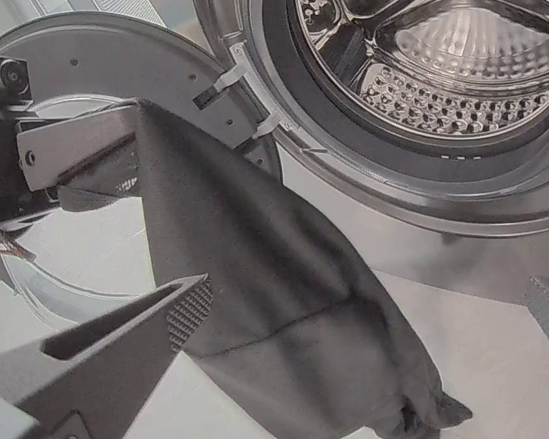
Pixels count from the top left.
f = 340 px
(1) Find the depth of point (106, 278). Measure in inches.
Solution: approx. 19.1 inches
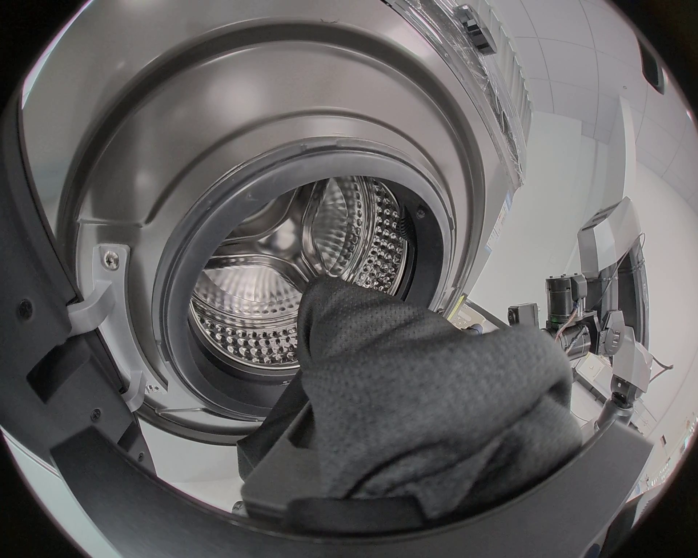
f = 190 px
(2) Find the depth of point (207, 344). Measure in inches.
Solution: approx. 6.7 inches
